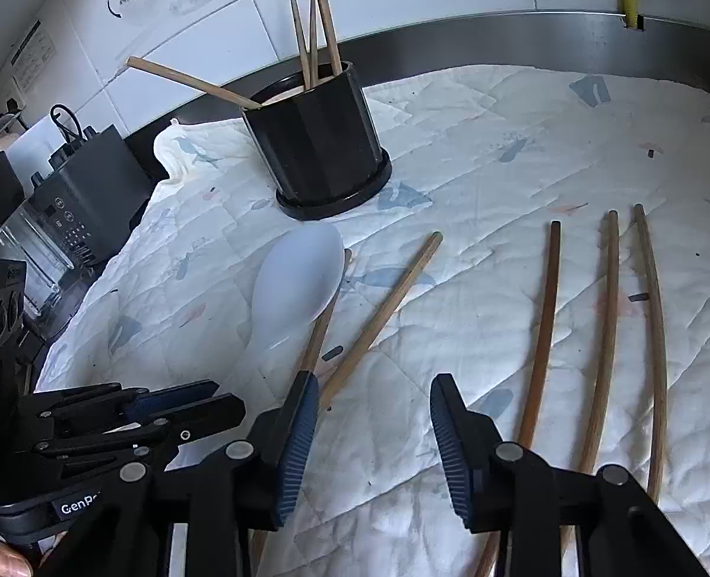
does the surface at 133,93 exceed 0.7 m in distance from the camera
no

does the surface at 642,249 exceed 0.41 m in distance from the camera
no

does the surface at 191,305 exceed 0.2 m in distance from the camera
yes

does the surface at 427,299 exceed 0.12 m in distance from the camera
yes

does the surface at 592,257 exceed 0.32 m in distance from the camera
no

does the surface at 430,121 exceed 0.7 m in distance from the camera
no

